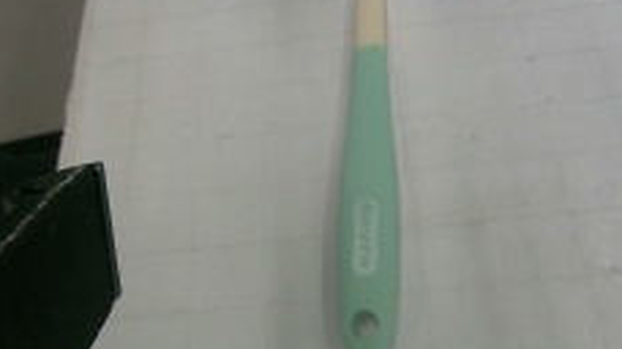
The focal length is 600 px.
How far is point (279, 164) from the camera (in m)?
0.20
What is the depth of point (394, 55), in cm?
21.5
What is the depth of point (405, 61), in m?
0.21
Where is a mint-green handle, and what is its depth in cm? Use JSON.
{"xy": [369, 205], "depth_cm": 18.8}
